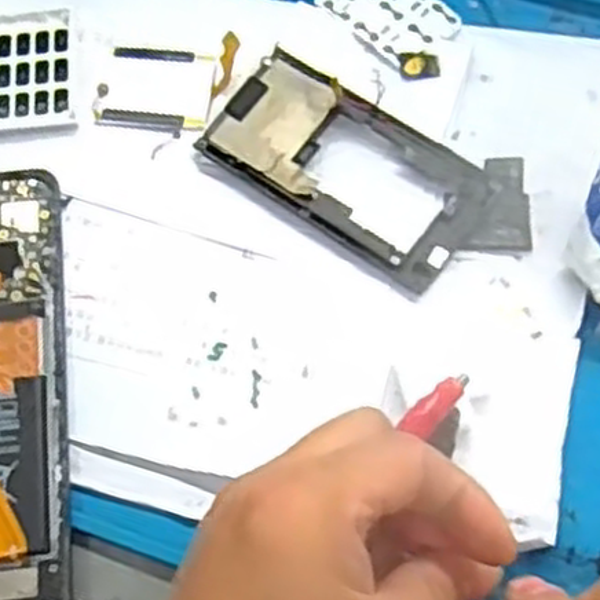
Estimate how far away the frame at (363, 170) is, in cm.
35.9
